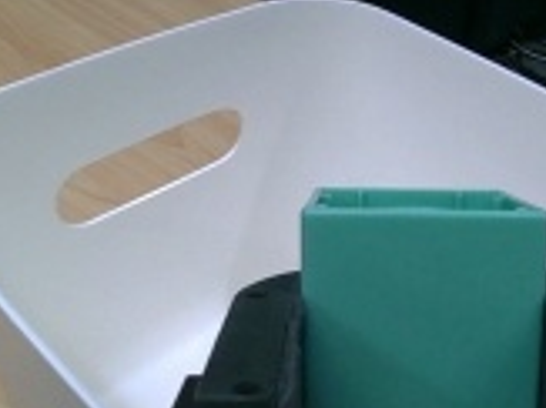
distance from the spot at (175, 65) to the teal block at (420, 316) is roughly 19.5 centimetres
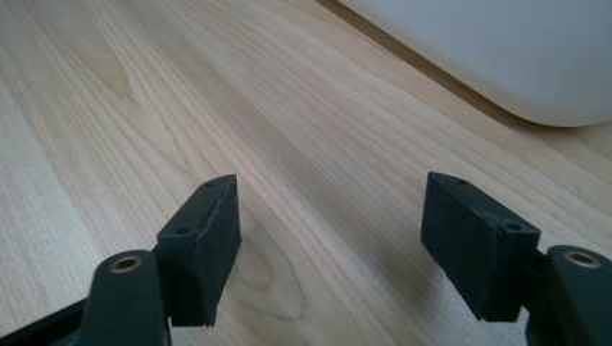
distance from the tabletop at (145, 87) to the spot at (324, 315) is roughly 12.3 centimetres
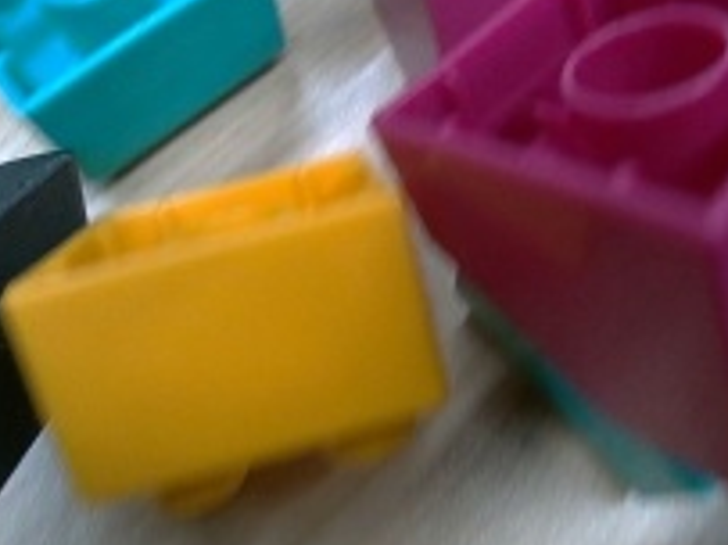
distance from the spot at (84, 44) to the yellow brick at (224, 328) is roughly 5.0 centimetres
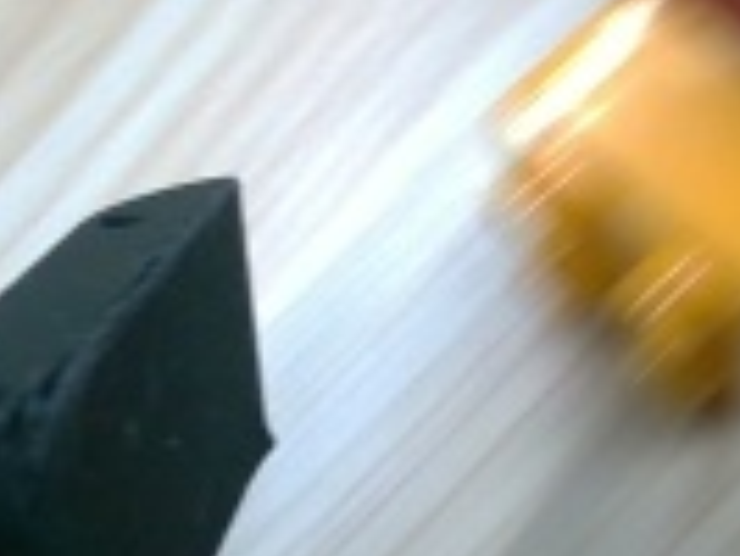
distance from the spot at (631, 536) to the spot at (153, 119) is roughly 8.2 centimetres
